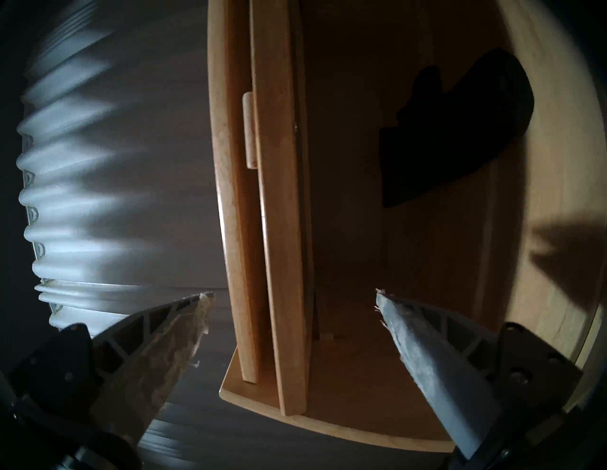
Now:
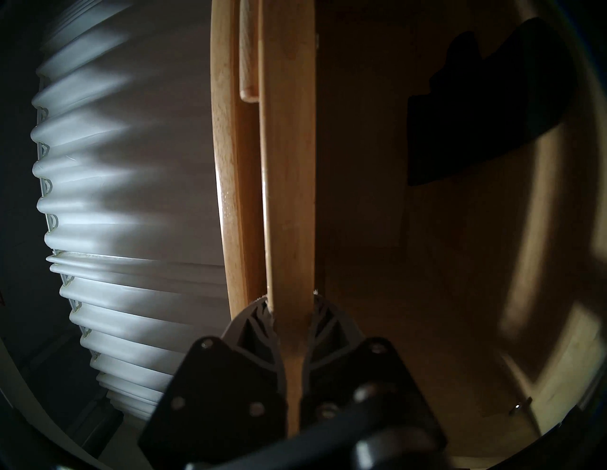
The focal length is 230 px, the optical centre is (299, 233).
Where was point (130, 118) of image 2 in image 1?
[116, 145]
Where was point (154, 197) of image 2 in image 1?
[142, 223]
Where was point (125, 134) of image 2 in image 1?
[111, 162]
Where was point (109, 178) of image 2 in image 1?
[97, 206]
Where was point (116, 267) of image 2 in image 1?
[104, 294]
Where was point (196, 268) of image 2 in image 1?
[187, 292]
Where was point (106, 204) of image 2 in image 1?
[94, 232]
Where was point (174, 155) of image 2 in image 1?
[161, 181]
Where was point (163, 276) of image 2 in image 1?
[153, 302]
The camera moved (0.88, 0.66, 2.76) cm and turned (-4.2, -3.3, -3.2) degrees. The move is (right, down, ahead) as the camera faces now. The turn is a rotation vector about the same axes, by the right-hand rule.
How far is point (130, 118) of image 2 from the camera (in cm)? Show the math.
In image 1: (116, 145)
Lens distortion: too large to triangulate
Depth by eye ~ 93.2 cm
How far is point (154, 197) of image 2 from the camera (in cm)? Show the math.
In image 1: (142, 223)
Lens distortion: too large to triangulate
Depth by eye ~ 101.6 cm
